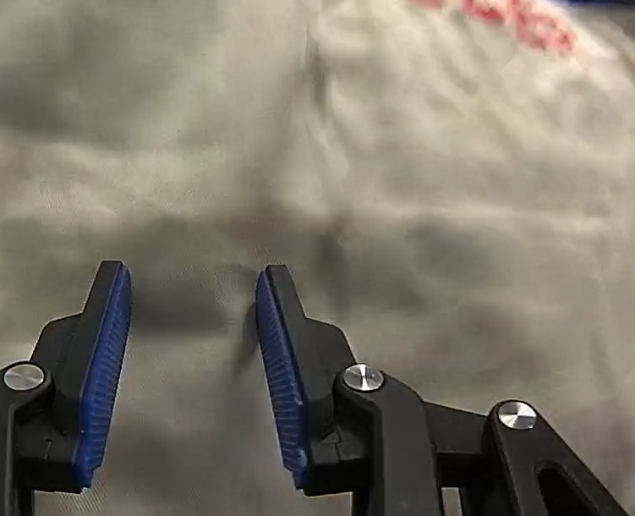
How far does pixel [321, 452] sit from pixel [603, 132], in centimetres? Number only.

34.0

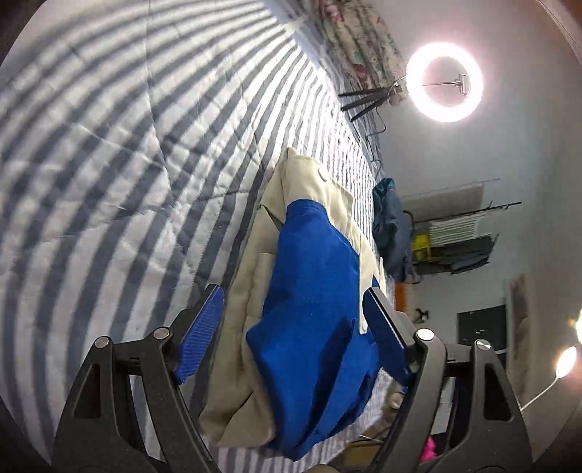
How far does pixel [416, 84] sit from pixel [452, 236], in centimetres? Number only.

220.0

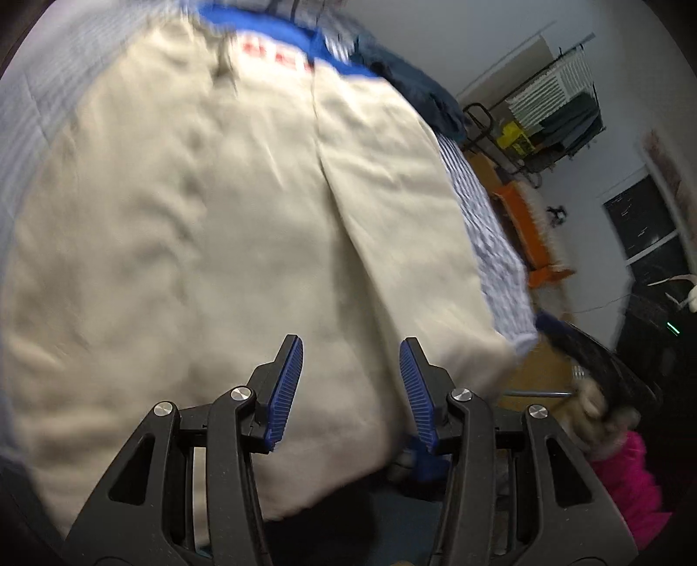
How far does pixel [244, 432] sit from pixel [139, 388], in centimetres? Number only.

8.7

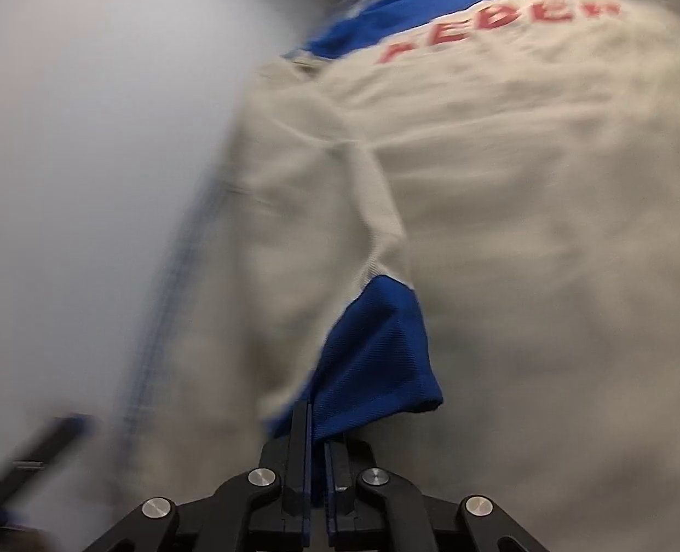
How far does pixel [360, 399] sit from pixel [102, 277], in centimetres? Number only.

40.6

